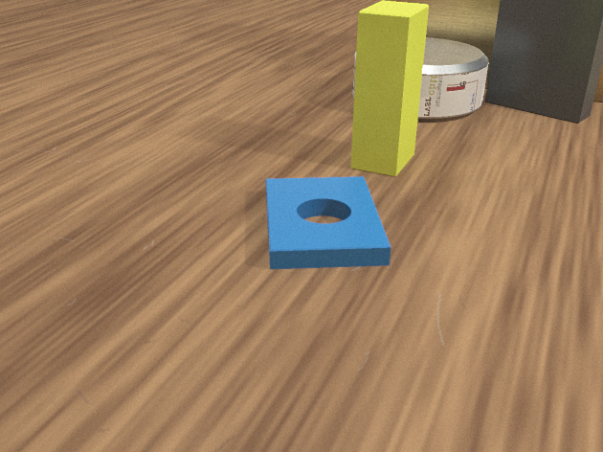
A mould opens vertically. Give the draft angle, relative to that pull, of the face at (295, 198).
90°

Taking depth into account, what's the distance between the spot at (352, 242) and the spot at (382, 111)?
9 centimeters

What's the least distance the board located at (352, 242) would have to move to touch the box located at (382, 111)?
2 centimeters

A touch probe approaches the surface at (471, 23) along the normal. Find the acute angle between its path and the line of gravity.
90°

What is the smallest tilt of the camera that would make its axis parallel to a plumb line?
62°

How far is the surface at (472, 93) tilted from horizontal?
90°

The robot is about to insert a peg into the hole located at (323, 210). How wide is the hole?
2 centimeters

